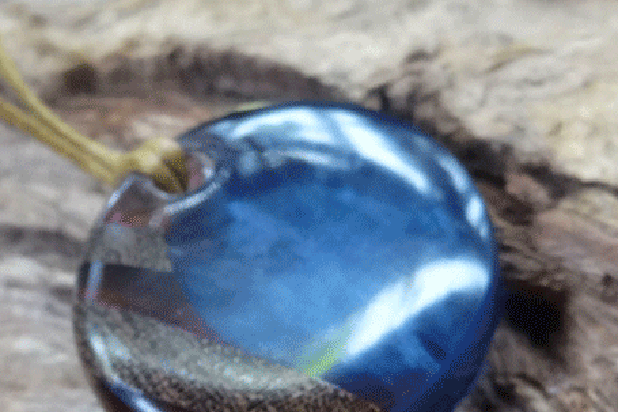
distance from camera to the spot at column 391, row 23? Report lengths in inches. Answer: Its depth is about 5.0 inches.
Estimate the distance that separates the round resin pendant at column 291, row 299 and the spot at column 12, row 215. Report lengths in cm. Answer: 3.7 centimeters or so.
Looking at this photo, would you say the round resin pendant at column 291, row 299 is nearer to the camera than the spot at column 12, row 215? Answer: Yep.
